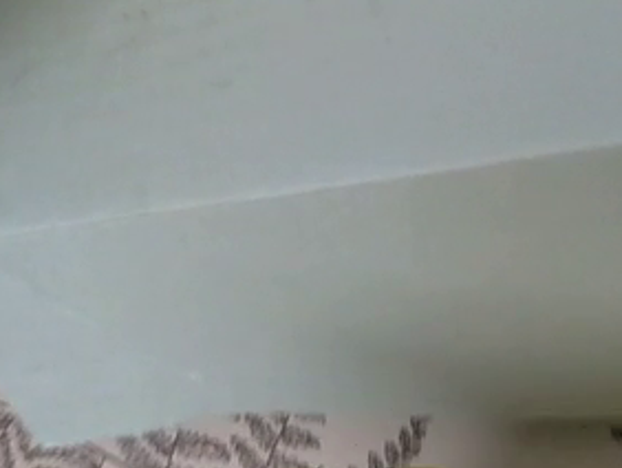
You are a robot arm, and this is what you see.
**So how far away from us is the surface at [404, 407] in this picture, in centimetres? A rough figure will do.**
12 cm

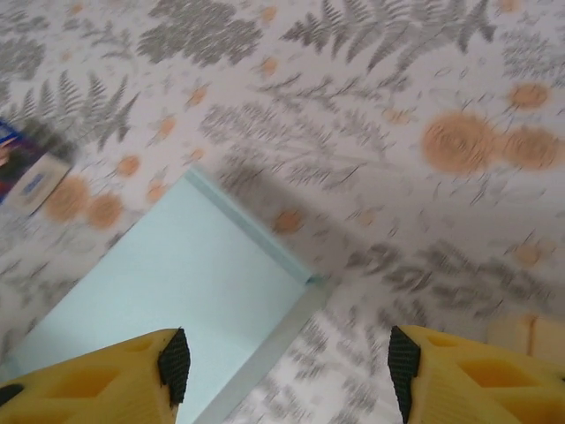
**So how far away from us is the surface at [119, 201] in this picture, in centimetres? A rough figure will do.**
26 cm

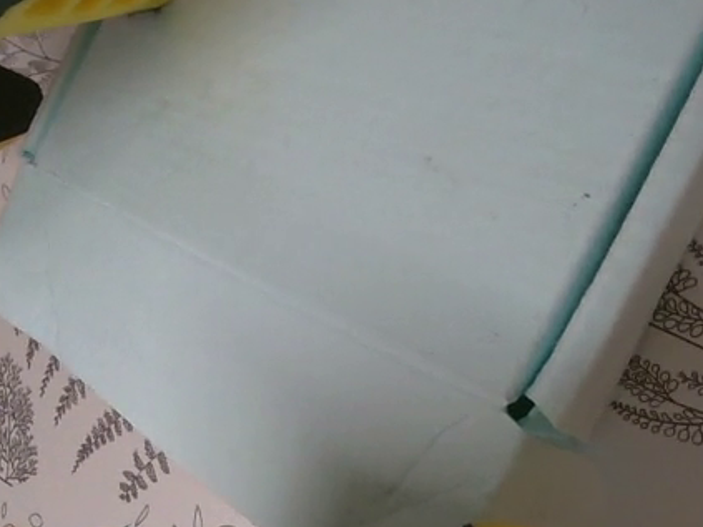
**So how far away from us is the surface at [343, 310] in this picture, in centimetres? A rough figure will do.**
12 cm

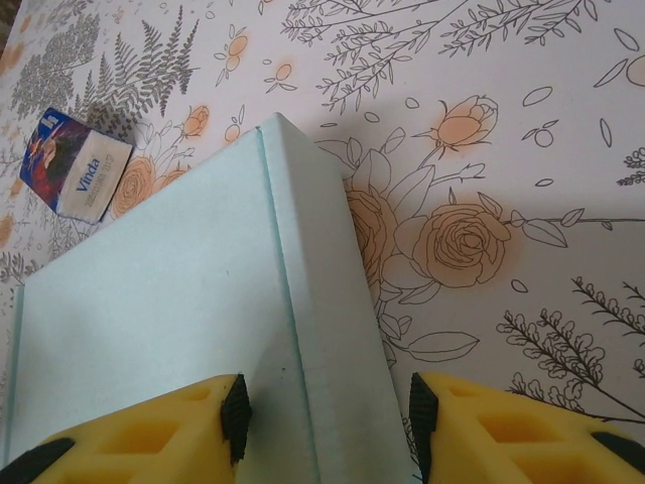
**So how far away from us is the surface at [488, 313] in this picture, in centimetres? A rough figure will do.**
11 cm

